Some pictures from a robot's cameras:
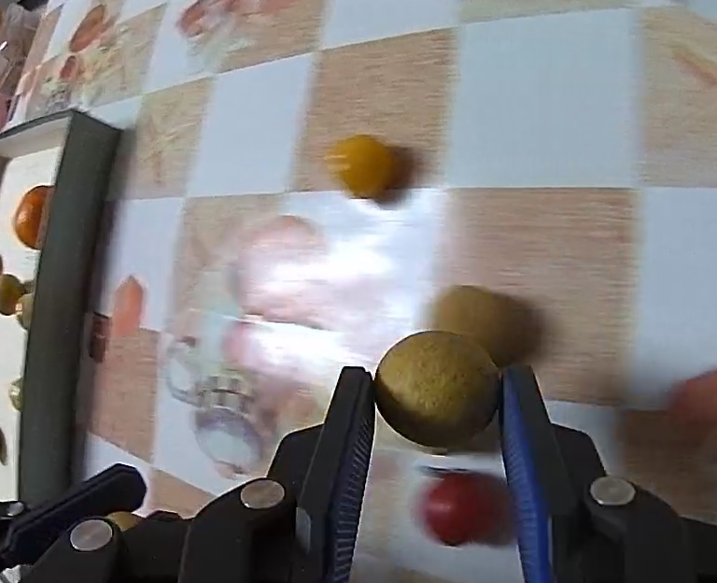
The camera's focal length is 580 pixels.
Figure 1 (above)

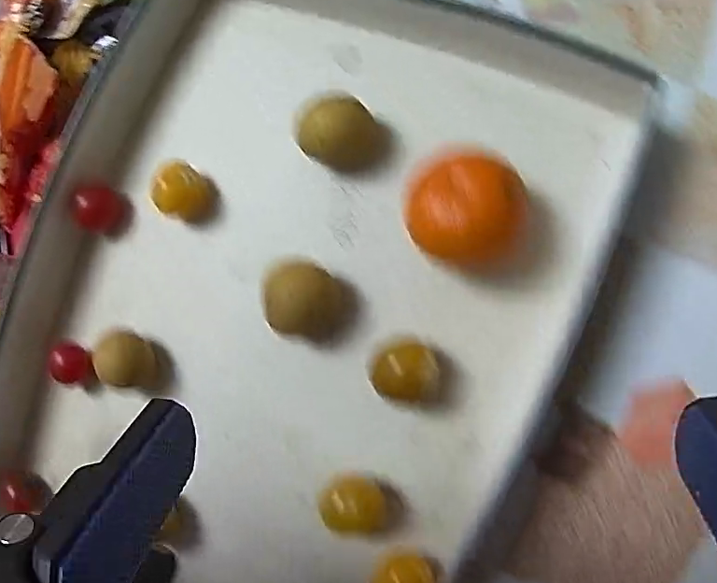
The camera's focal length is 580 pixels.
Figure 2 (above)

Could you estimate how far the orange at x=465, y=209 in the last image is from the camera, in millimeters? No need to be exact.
164
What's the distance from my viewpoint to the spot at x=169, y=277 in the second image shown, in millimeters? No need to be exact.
230
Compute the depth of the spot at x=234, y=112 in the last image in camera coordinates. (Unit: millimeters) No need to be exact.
228
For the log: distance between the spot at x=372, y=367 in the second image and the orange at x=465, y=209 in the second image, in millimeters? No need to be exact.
59
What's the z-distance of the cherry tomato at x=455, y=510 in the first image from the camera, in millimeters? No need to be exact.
150
